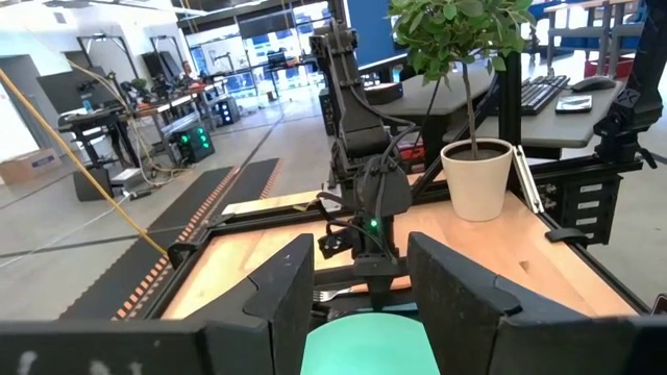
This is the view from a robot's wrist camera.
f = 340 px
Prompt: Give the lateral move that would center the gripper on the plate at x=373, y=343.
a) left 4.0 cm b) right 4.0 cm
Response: b

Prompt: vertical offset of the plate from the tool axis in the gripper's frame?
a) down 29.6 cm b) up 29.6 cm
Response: a

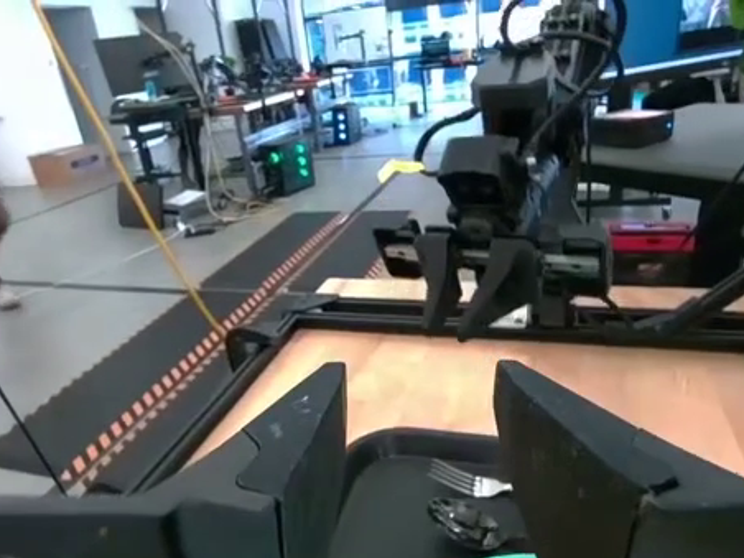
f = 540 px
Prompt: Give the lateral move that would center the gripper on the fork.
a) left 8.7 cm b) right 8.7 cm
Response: b

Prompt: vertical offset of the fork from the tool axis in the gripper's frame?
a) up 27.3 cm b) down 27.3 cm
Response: b

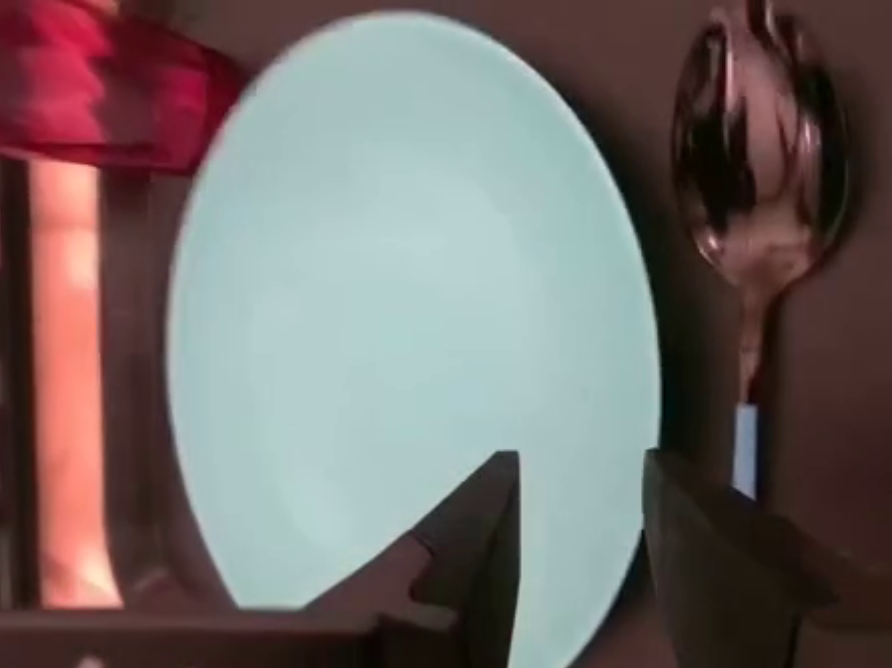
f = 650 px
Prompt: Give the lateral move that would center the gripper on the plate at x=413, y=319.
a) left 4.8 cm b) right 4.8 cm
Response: a

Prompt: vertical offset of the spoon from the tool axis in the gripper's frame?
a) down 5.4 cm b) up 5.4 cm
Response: b

